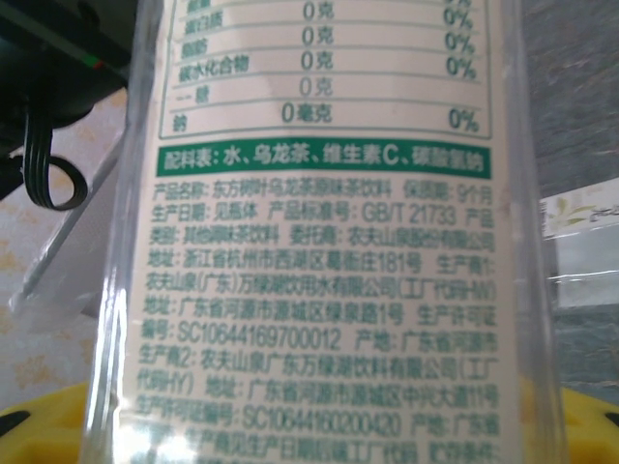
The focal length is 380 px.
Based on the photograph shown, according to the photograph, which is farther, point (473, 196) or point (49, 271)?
point (49, 271)

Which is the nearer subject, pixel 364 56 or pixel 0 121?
pixel 364 56

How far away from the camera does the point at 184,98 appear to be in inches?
2.37

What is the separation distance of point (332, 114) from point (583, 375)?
24.7 centimetres

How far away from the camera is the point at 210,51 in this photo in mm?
60

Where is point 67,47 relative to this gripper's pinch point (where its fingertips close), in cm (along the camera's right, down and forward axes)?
(-7.0, -8.7, 1.3)

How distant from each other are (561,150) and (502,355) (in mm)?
328

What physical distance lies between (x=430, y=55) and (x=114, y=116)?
586mm

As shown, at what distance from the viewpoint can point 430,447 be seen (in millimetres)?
47

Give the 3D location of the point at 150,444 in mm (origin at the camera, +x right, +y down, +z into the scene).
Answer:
(-22, 29, 51)

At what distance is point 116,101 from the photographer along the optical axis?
53.7 cm

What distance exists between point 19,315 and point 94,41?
32.0cm

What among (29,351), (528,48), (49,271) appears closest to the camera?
(49,271)

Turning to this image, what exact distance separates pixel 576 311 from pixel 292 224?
0.258m

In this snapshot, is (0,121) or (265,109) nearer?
(265,109)

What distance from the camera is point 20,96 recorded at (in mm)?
127

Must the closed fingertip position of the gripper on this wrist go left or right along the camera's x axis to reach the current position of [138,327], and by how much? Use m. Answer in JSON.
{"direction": "left", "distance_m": 0.026}

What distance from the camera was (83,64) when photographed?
0.117 metres

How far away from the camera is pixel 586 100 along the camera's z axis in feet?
1.045

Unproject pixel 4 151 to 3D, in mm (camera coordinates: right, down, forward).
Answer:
(-128, -32, 155)

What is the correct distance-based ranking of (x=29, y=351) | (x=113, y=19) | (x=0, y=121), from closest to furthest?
(x=113, y=19)
(x=0, y=121)
(x=29, y=351)

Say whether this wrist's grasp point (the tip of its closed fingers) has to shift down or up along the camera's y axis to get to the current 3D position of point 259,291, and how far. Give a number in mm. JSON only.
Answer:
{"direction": "up", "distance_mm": 27}

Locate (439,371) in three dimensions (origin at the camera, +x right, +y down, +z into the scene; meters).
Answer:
(0.017, 0.019, 0.049)

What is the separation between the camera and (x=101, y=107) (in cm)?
53.2

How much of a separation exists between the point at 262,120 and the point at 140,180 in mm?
22

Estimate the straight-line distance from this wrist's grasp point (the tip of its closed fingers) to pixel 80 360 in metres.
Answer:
0.623

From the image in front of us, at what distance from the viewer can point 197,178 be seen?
0.057 meters
